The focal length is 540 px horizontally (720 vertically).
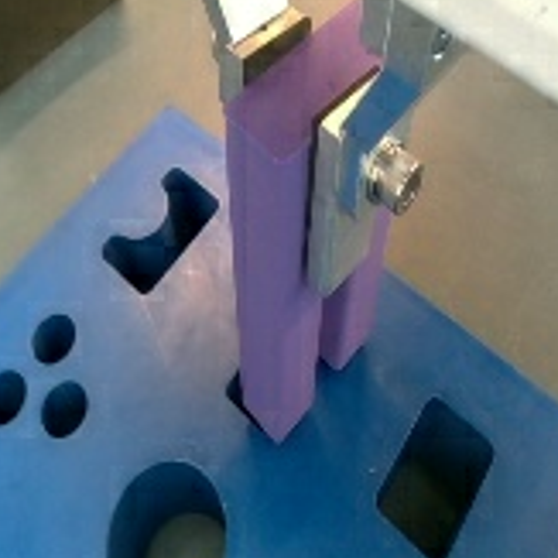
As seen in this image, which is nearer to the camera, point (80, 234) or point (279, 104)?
point (279, 104)

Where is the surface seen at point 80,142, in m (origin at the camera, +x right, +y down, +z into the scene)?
(-0.127, -0.065, 0.343)

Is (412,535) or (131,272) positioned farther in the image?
(131,272)

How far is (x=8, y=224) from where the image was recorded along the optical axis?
31.5 cm

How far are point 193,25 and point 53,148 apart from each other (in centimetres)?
12.1

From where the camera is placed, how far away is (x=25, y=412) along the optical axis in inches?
8.15

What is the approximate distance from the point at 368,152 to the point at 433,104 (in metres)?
0.254

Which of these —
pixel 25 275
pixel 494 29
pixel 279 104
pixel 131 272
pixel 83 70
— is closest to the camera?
pixel 494 29

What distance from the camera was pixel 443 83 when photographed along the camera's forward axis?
1.174ft

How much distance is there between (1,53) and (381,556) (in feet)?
1.096

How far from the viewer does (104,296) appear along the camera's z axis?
23.0 centimetres

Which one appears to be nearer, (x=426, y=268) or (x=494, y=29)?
(x=494, y=29)

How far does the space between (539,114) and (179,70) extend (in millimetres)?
234

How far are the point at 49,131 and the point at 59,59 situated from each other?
0.054 metres

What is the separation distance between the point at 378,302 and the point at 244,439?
7.2 centimetres

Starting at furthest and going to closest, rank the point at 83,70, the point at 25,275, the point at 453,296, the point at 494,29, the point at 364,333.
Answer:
the point at 83,70, the point at 453,296, the point at 25,275, the point at 364,333, the point at 494,29

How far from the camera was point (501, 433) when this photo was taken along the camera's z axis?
0.201 metres

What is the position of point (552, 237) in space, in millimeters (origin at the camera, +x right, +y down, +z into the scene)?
(152, -17, 303)

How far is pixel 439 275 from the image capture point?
29.3 centimetres

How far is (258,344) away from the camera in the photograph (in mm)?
174

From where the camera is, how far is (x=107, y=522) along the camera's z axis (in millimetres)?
188

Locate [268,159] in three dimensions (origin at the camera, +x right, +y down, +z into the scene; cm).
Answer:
(-0.2, -2.0, 12.2)

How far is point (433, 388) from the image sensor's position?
209 millimetres
